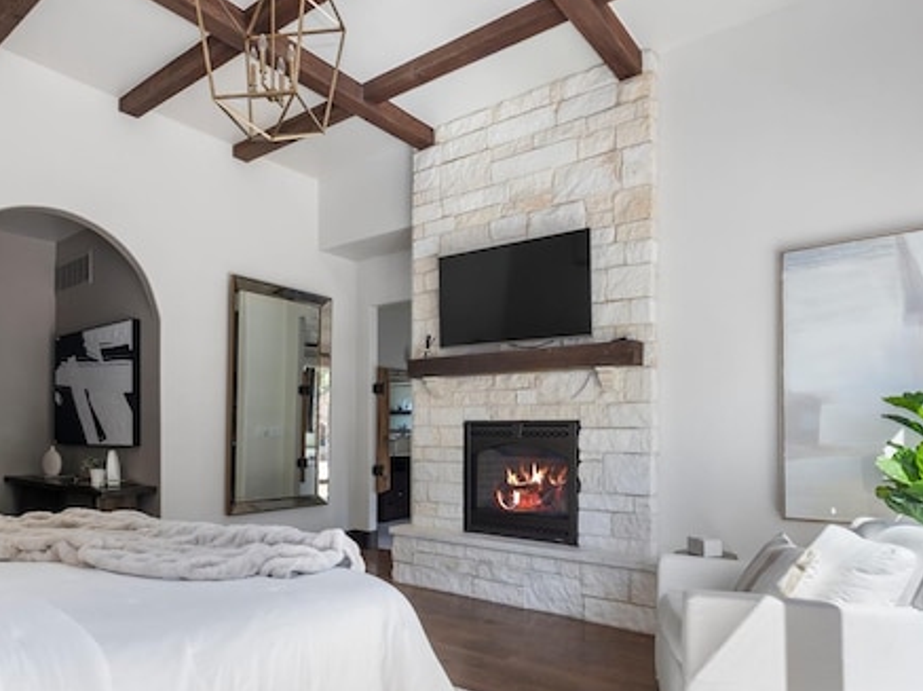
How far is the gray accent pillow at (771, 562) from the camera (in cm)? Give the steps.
Opposite edges: (785, 532), (744, 592)
True size ≈ 28.1 cm
Apparent size = √((785 - 744)² + (592 - 532)²) = 73 px
Focal length ≈ 640 px
Distance from the camera = focal length × true size / apparent size = 640 × 28.1 / 73 = 246.4 cm
